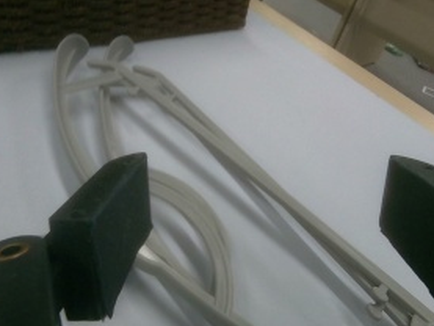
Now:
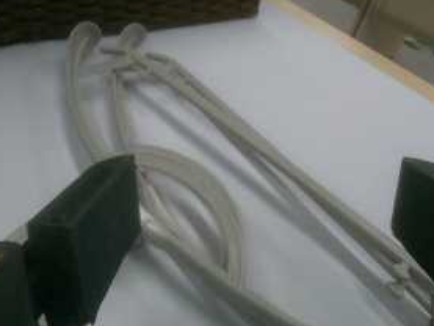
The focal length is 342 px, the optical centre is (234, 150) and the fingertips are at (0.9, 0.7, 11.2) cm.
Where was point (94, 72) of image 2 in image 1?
[82, 88]
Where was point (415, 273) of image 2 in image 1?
[393, 295]
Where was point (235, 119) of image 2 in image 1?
[222, 138]
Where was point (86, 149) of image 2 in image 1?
[74, 166]
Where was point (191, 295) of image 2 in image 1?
[181, 320]
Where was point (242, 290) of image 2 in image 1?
[230, 316]
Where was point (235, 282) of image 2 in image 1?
[223, 308]
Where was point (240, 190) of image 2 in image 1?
[227, 212]
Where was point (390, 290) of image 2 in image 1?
[370, 312]
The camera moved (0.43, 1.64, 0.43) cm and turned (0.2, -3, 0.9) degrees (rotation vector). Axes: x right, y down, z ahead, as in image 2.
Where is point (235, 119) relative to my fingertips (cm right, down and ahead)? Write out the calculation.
Same point in image 1: (222, 138)
Lens distortion: small
Corrected for the turn = (222, 138) rotated by (-0.2, 3, -0.9) degrees = (240, 139)
Parallax in y = 139 - 119 = 20 px
Pixels from centre = 139 - 150 = -11 px
Depth = (focal length * move down - pixels from centre * move ahead) / parallax = (342 * 1.64 - (-11) * 0.43) / 20 = (560.88 - (-4.73)) / 20 = 565.61 / 20 = 28.3 cm
Right of the camera = (x - centre x) * depth / focal length = (235 - 234) * 28.3 / 342 = 0.1 cm
Down from the camera = (y - centre y) * depth / focal length = (119 - 150) * 28.3 / 342 = -2.6 cm
Offset = (right, down, depth) - fingertips = (0.1, -2.6, 28.3) - (0.9, 0.7, 11.2) = (-0.8, -3.3, 17.1) cm
Between the fingers? no
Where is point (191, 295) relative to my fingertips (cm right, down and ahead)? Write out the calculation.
Same point in image 1: (181, 320)
Lens distortion: small
Corrected for the turn = (181, 320) rotated by (-0.2, 3, -0.9) degrees = (202, 321)
Parallax in y = 321 - 295 = 26 px
Pixels from centre = 321 - 150 = 171 px
Depth = (focal length * move down - pixels from centre * move ahead) / parallax = (342 * 1.64 - 171 * 0.43) / 26 = (560.88 - 73.53) / 26 = 487.35 / 26 = 18.7 cm
Right of the camera = (x - centre x) * depth / focal length = (191 - 234) * 18.7 / 342 = -2.4 cm
Down from the camera = (y - centre y) * depth / focal length = (295 - 150) * 18.7 / 342 = 7.9 cm
Offset = (right, down, depth) - fingertips = (-2.4, 7.9, 18.7) - (0.9, 0.7, 11.2) = (-3.3, 7.2, 7.5) cm
Between the fingers? no
